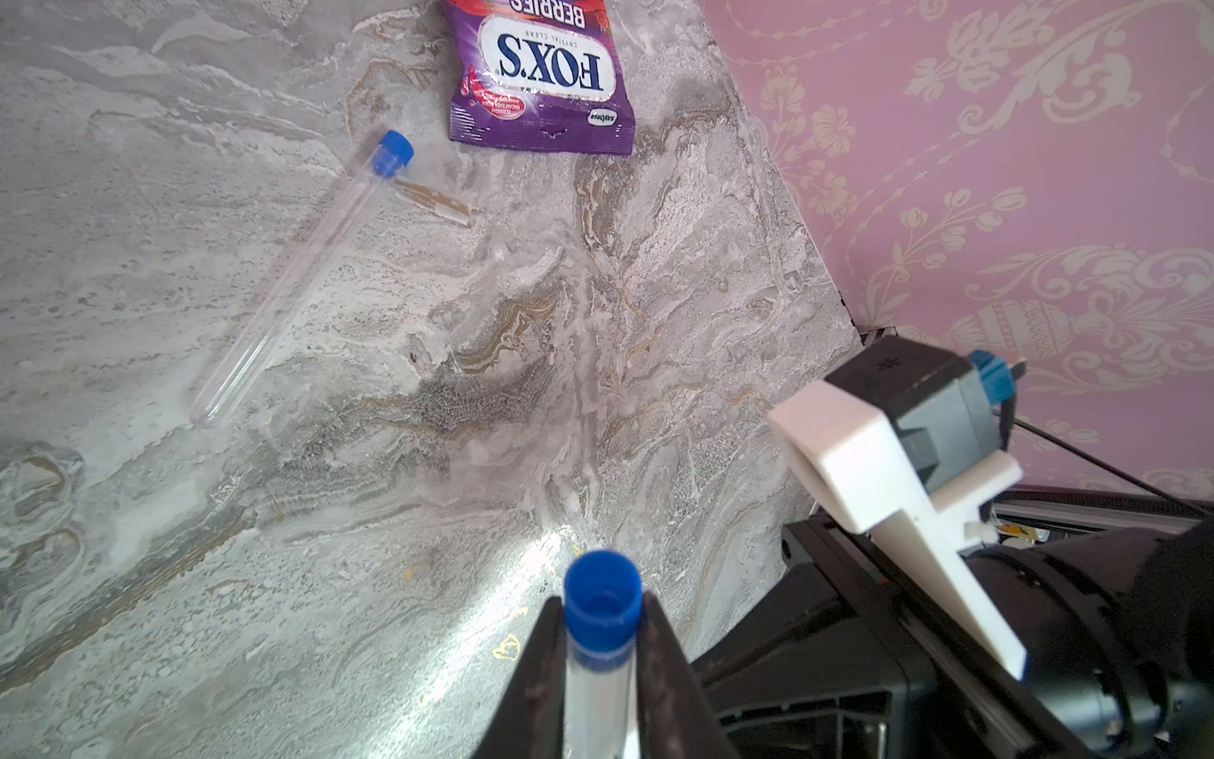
Query: Width across the blue cap seen at 600,578, please. (in meters)
Result: Approximately 0.015 meters
Query: The purple bag seen at 541,96 from the tube seen at 229,383, distance in meters?
Result: Approximately 0.222 meters
Query: How far away from the viewer does the tube seen at 229,383 sit in meters?
Result: Approximately 0.192 meters
